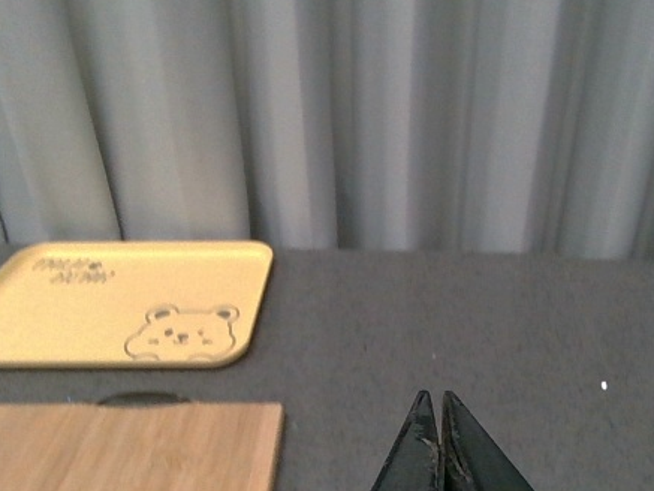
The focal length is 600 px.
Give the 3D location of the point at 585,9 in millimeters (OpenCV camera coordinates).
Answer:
(271, -247, 613)

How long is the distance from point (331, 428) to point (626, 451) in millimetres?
229

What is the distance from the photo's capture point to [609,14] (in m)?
0.614

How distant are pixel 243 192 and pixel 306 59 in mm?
182

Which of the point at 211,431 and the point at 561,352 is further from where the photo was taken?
the point at 561,352

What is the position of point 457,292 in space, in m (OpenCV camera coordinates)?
(0.143, 0.052, 0.647)

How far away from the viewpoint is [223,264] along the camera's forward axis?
715 millimetres

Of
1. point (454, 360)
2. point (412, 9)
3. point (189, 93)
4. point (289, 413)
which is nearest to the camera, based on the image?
point (289, 413)

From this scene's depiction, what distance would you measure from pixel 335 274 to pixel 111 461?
0.328 meters

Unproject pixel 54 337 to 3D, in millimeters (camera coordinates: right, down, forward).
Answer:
(-268, 91, 602)

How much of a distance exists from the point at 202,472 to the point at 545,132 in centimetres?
50.0

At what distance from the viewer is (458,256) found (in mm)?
720

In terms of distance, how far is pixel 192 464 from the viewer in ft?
1.409

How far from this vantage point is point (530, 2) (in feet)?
1.957

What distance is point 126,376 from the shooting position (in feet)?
1.794

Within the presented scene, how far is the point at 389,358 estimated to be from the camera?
55.0 centimetres

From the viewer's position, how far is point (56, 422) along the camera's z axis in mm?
479

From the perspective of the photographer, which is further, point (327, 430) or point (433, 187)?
point (433, 187)

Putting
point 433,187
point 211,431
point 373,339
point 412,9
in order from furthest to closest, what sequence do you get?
point 433,187, point 412,9, point 373,339, point 211,431

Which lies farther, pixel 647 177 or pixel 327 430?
pixel 647 177

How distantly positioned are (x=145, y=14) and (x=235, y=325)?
325mm

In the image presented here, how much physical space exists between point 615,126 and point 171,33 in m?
0.491

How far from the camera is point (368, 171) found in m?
0.725
